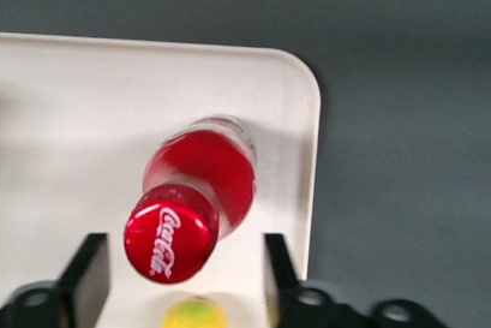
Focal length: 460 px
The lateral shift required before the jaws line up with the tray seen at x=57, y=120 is 10.1 centimeters to the left.
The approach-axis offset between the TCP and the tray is 18.3 centimeters.
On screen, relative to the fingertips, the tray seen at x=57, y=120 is higher.
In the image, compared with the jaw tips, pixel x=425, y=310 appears lower.
